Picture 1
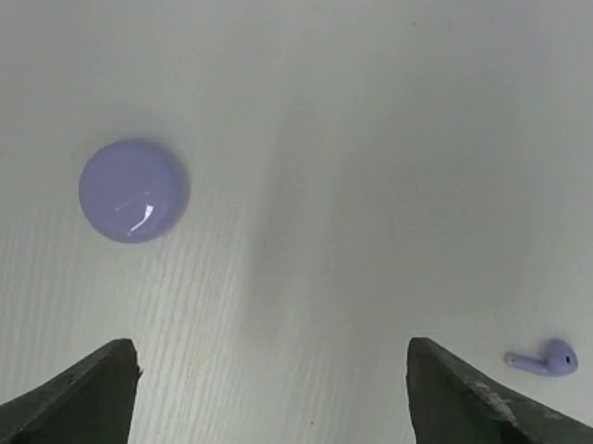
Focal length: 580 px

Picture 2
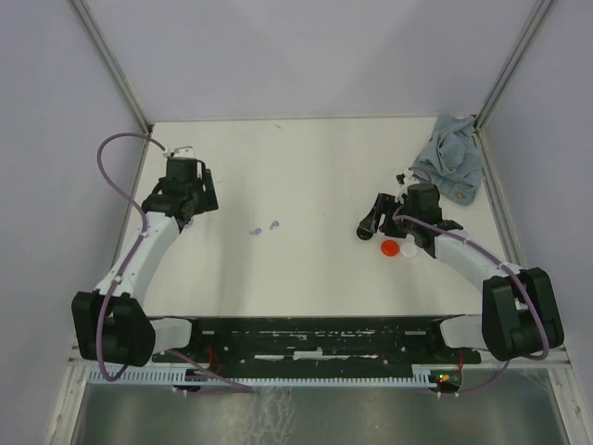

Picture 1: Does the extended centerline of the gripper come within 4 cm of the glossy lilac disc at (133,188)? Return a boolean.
false
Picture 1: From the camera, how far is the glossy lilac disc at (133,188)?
27 cm
